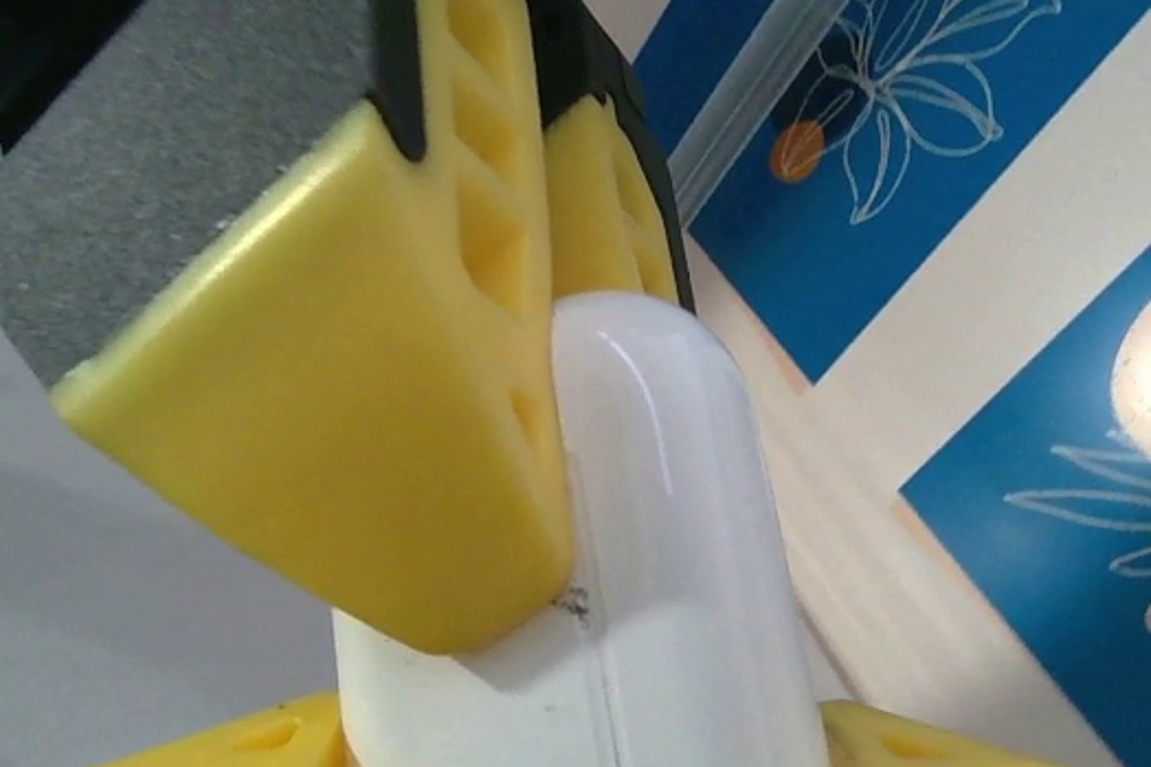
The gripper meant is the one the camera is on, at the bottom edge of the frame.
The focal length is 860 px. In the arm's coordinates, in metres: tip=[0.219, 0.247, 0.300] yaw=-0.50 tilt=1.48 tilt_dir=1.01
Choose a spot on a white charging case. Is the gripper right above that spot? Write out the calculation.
White charging case: pixel (627, 631)
Where the gripper would land: (592, 740)
Error right in the image ~ -0.012 m (measured in the arm's xy plane; from this camera angle, the point appears right of the landing spot)
Error up in the image ~ -0.009 m (measured in the arm's xy plane; from this camera angle, the point appears above the landing spot)
Image right, in the arm's axes = (cos(yaw), sin(yaw)) = (cos(-0.50), sin(-0.50)) = (0.878, -0.479)
Image up, in the arm's axes = (-sin(yaw), cos(yaw)) = (0.479, 0.878)
Move = error right * image right + error up * image up = -0.012 * (0.878, -0.479) + (-0.009) * (0.479, 0.878) = (-0.015, -0.002) m
Goal = tip + move = (0.219, 0.247) + (-0.015, -0.002) = (0.204, 0.245) m
Length of the move = sqrt((-0.015)**2 + (-0.002)**2) = 0.015 m
Lined up (within 0.02 m)? 0.015 < 0.02, so yes
